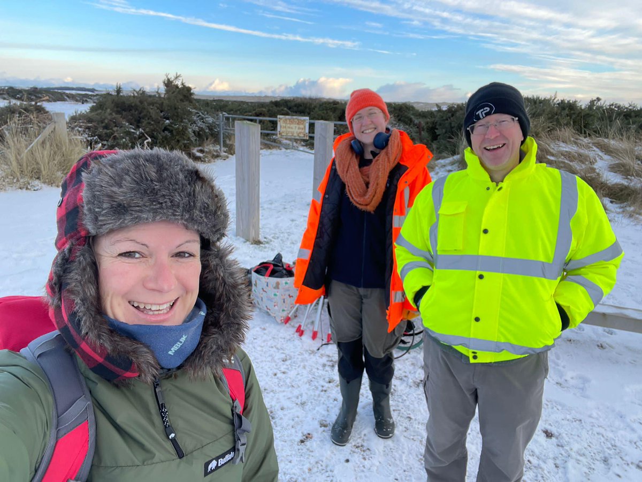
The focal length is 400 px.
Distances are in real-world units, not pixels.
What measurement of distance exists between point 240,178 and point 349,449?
3.93 meters

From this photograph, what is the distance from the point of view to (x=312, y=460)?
92.6 inches

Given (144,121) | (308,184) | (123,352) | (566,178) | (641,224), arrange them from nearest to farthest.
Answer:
(123,352), (566,178), (641,224), (308,184), (144,121)

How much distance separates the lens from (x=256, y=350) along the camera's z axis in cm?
338

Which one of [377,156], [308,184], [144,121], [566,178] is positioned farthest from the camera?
[144,121]

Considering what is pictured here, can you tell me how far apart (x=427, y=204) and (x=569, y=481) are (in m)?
1.80

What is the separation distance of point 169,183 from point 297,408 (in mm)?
2149

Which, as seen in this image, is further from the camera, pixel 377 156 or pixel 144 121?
pixel 144 121

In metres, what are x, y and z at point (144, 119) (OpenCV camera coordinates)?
(-5.50, -3.77, 12.37)

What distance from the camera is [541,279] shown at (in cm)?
157

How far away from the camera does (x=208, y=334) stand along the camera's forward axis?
48.2 inches

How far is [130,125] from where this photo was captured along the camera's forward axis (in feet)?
39.1

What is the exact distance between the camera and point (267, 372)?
123 inches

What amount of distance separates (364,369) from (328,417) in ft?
1.34

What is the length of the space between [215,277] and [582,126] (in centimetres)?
1155

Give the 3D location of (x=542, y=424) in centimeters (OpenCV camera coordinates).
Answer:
(148, 122, 265)

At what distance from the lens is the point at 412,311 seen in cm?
233

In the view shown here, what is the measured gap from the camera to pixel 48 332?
108 cm

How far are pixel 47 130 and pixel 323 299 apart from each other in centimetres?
858

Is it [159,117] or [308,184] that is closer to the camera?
[308,184]

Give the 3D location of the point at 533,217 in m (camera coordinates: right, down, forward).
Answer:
(0.84, -0.09, 1.58)

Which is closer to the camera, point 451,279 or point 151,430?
point 151,430

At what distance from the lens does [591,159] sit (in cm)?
781
